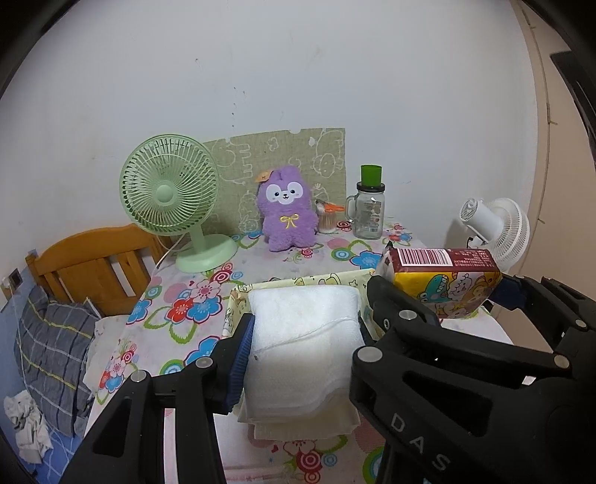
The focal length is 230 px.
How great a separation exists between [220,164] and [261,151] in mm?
118

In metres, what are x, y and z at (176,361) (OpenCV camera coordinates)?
(-0.195, 0.159, 0.298)

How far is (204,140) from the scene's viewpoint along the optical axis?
0.52 m

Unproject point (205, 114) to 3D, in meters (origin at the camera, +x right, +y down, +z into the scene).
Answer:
(-0.252, -0.387, 0.479)

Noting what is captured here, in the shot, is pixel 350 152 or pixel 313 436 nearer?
pixel 313 436

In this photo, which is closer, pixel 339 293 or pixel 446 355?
pixel 446 355

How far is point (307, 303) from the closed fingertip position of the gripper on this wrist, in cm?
2.0

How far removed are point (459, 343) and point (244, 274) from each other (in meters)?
0.47

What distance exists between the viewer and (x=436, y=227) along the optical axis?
757mm

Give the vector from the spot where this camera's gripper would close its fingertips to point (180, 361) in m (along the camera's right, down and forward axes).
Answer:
(-0.188, 0.123, 0.168)

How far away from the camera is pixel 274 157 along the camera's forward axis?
575 mm

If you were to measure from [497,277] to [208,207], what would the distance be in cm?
47.3

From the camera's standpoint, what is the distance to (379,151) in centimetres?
59.8

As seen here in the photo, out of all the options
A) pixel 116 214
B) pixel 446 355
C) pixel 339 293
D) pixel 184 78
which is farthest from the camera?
pixel 116 214

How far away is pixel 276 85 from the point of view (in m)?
0.47

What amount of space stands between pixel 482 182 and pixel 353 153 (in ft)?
1.98

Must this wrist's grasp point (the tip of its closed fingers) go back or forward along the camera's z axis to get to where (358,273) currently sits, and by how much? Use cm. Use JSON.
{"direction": "forward", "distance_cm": 17.2}

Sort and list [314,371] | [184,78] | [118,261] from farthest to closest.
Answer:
[118,261]
[184,78]
[314,371]

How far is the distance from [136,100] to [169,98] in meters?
0.12

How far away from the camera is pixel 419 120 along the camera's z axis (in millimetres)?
551

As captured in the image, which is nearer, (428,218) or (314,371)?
(314,371)

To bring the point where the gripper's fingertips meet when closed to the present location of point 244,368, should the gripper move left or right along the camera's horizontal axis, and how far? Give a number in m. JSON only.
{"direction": "left", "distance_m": 0.023}

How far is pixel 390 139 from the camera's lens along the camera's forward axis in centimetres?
57.9

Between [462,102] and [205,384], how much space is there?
0.96 m

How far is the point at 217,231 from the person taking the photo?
0.66m

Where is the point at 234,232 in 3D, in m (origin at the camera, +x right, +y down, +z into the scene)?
(-0.199, -0.085, 0.669)

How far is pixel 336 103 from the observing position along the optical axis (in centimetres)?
51.4
